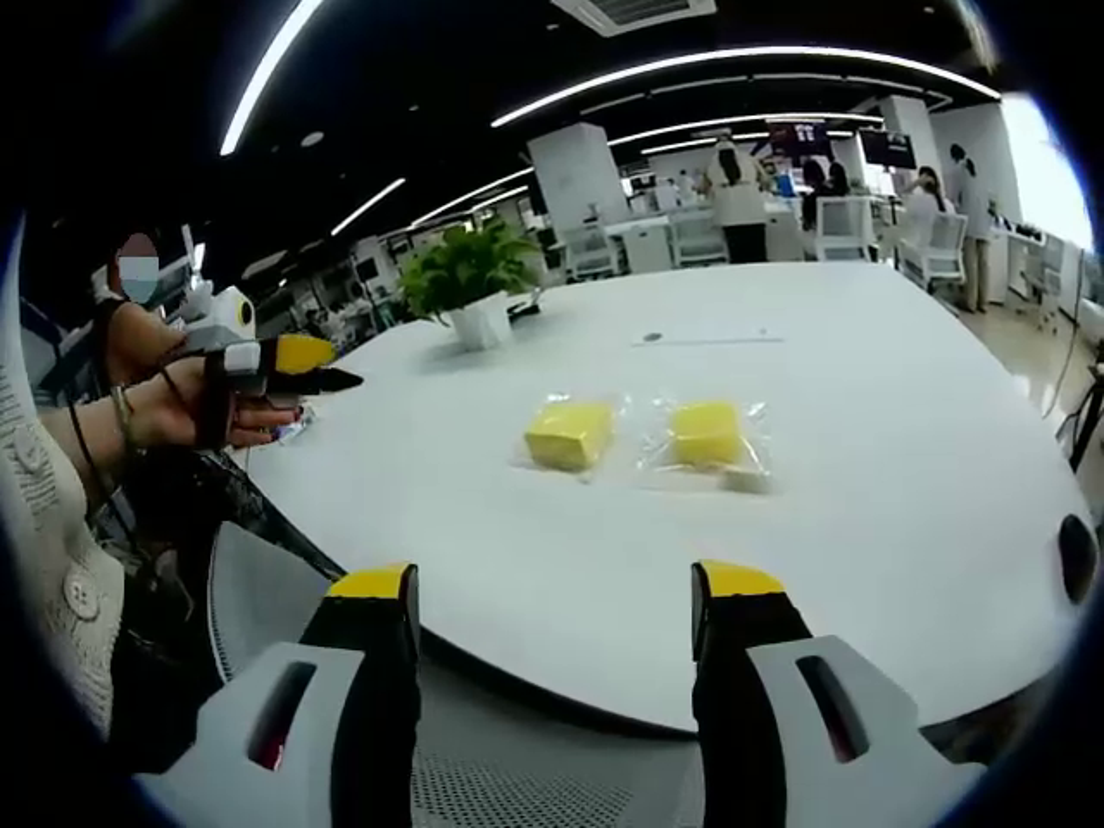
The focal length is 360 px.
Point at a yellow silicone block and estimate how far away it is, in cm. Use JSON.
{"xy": [570, 435], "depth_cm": 40.1}
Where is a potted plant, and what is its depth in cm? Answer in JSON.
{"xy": [461, 276], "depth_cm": 77.1}
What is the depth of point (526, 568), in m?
0.312
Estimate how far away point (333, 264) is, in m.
5.007
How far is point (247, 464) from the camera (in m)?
0.827
